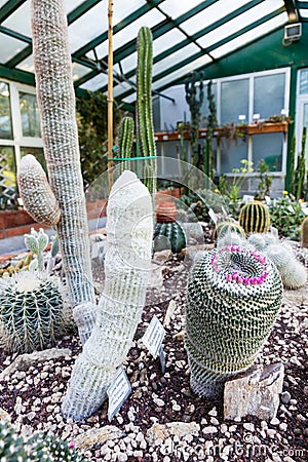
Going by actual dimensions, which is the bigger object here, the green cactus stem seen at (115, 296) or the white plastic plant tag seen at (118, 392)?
The green cactus stem.

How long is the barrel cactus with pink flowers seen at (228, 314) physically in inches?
9.7 inches.

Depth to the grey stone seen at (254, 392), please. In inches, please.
31.8 inches.

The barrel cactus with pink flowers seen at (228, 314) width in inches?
5.6 inches.

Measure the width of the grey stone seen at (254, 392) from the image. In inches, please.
4.7 inches.

